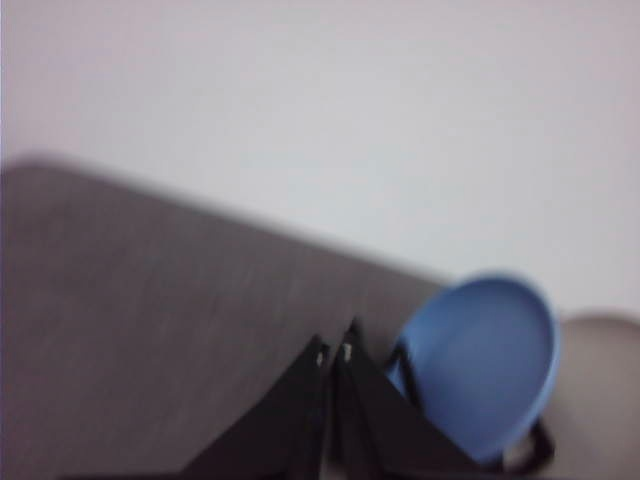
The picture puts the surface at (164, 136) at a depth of 0.742 meters.
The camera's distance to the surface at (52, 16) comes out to 0.664 meters.
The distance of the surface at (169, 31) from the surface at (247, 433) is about 0.713 meters.
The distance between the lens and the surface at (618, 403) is 0.426 meters.
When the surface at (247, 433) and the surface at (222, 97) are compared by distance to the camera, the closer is the surface at (247, 433).
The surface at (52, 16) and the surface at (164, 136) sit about 0.223 meters from each other.
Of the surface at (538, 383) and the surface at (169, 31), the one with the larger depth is the surface at (169, 31).
